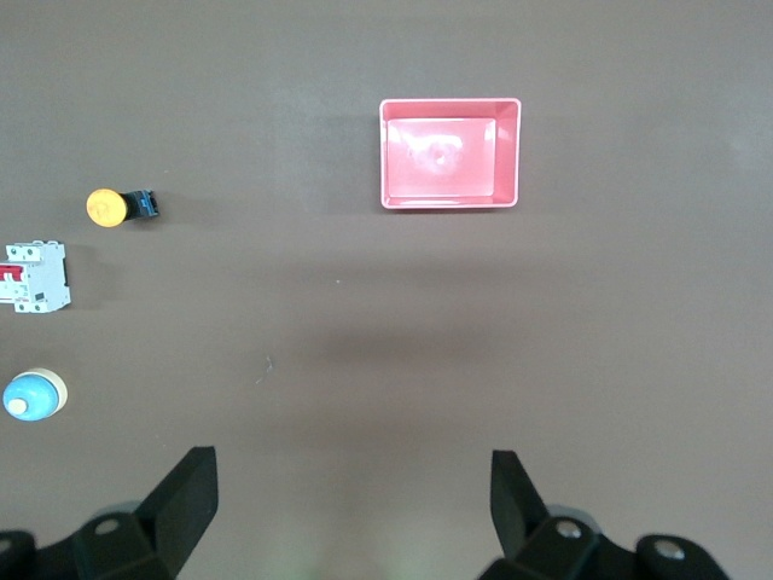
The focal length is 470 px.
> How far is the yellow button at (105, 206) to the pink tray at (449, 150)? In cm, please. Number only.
38
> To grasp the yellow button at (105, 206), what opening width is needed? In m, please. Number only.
0.04
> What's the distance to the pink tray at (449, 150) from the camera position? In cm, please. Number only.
55
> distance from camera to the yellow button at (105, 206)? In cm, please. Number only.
48
